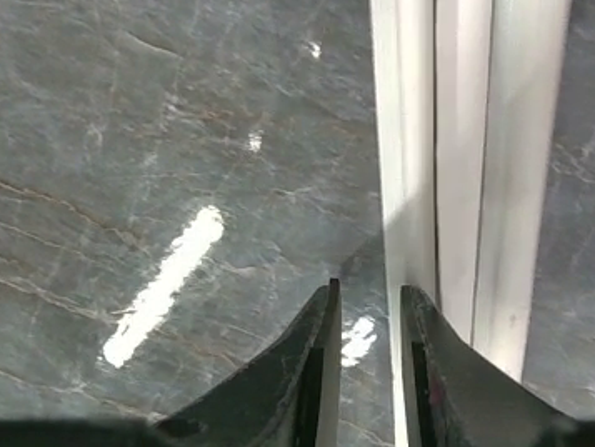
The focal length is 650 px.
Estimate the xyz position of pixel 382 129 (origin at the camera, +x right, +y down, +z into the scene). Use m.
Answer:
(0.017, -0.019, 0.128)

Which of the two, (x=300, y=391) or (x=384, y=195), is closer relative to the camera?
(x=300, y=391)

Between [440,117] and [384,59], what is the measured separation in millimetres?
16

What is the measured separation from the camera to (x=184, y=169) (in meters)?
0.144

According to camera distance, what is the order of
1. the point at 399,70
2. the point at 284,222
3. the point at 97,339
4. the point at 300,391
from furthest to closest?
the point at 97,339 → the point at 284,222 → the point at 399,70 → the point at 300,391

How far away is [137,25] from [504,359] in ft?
0.374

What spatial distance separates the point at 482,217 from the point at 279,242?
0.046 meters

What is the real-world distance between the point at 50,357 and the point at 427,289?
110 mm

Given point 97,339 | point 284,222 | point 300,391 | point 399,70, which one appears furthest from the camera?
point 97,339

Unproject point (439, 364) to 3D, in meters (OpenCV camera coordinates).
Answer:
(0.021, 0.021, 0.096)

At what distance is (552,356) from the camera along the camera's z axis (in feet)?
0.521

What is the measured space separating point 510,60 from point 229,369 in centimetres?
11.4

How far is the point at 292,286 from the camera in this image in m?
0.159

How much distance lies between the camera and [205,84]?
13.0cm

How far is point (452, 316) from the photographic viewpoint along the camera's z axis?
15.3 cm

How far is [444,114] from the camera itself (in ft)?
0.400

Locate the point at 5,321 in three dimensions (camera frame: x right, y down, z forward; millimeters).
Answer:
(-78, 26, 186)

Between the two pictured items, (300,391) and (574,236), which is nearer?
(300,391)

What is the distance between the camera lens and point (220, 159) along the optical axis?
14.0 centimetres

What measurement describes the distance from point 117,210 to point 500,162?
0.086 metres

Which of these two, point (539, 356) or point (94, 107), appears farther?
point (539, 356)

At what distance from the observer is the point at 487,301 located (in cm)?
14.9

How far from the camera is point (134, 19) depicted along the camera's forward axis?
0.124 m
